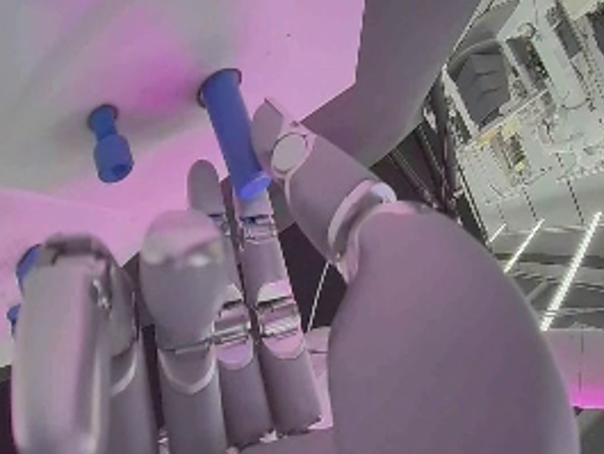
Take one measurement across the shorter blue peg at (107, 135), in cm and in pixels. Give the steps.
True size ≈ 2.4 cm
Opposite edges: (100, 105), (119, 181)
Size in pixels = √((119 − 100)² + (181 − 105)²) = 78 px
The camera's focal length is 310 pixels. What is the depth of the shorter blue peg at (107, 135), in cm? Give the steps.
Distance from the camera = focal length × true size / size in pixels = 310 × 2.4 / 78 = 9.5 cm
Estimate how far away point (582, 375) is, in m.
0.330
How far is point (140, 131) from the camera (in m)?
0.116
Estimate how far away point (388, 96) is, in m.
0.323
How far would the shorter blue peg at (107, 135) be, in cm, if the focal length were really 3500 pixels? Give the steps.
Distance from the camera = focal length × true size / size in pixels = 3500 × 2.4 / 78 = 107.7 cm
